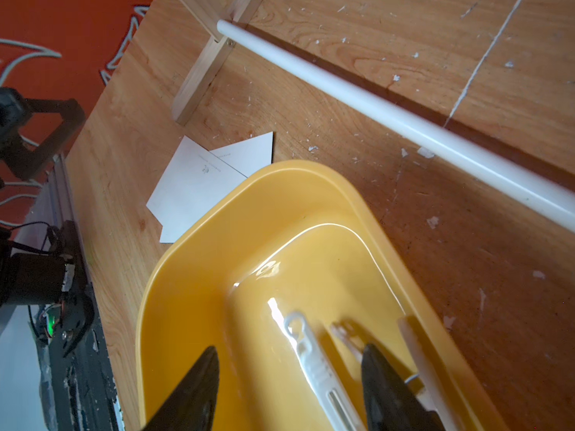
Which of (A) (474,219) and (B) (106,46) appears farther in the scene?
(B) (106,46)

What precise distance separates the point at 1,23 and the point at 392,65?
0.62 metres

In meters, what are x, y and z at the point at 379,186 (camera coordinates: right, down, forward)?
(0.062, -0.019, 0.172)

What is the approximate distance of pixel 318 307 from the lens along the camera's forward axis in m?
0.17

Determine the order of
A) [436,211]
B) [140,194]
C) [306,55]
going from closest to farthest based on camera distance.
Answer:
[436,211] → [306,55] → [140,194]

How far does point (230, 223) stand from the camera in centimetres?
16.6

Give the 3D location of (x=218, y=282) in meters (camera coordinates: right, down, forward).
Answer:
(-0.054, 0.049, 0.205)

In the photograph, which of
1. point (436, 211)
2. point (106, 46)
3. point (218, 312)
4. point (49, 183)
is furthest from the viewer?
point (49, 183)

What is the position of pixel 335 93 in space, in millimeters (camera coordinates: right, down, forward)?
(35, -82, 185)

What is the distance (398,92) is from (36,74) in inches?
24.96

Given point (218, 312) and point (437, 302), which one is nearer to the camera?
point (437, 302)

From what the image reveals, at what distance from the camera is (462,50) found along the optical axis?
0.16 metres

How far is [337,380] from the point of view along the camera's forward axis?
6.06 inches

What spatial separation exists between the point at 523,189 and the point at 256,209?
0.14 metres

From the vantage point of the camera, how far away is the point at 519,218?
13.0 centimetres

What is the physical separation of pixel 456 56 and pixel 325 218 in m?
0.13

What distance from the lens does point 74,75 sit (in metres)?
0.51

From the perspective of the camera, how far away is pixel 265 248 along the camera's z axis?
7.75 inches

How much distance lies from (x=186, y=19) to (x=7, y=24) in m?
0.32

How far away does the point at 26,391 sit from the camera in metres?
0.38

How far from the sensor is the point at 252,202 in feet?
0.51

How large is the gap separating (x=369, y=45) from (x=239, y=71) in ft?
0.48

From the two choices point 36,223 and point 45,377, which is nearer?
point 45,377
